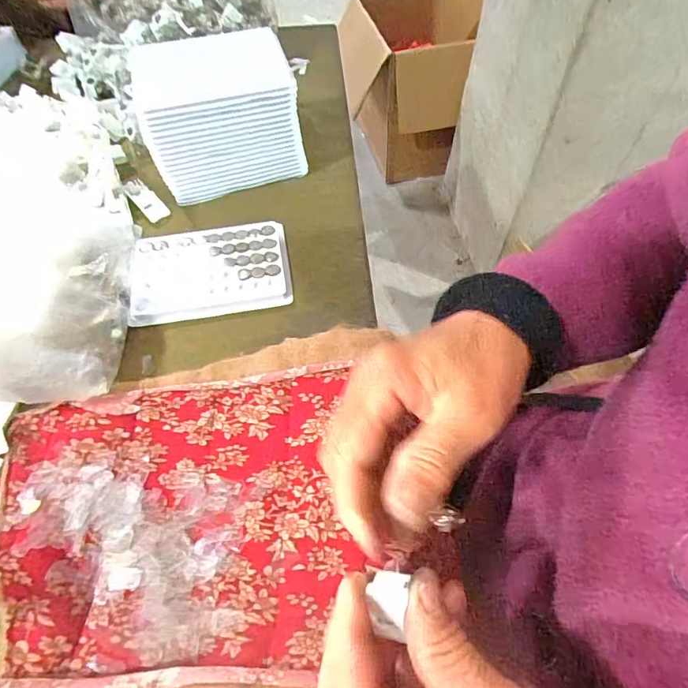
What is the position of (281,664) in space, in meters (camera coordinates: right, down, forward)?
(-0.030, 0.154, 0.225)

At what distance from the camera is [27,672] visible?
0.765 feet

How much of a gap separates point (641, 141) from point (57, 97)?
106.9 centimetres

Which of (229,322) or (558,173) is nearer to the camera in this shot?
(229,322)

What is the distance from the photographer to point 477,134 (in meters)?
1.303

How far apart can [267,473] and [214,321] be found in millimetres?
134

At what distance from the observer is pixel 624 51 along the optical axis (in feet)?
2.671

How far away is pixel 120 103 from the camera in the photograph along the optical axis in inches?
19.47

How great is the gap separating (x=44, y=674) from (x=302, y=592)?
13.3 centimetres

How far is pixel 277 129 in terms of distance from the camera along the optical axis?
0.409 m

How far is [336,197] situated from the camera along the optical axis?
0.445 metres

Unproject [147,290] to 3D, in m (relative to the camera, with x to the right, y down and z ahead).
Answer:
(-0.159, -0.043, 0.376)

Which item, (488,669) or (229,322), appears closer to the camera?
(488,669)

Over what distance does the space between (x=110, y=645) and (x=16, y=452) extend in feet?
0.454

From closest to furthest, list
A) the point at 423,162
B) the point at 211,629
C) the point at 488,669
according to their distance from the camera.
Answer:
the point at 488,669, the point at 211,629, the point at 423,162

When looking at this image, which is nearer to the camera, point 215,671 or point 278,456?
point 215,671

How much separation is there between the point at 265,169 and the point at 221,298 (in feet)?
0.492

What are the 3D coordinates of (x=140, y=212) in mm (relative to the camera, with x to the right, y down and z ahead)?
(-189, -122, 431)

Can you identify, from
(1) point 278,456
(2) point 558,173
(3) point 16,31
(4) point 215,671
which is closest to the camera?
(4) point 215,671

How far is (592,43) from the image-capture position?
795 millimetres

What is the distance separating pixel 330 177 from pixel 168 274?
0.608 ft

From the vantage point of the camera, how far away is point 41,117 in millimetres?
500

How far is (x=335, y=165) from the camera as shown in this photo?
0.470 meters
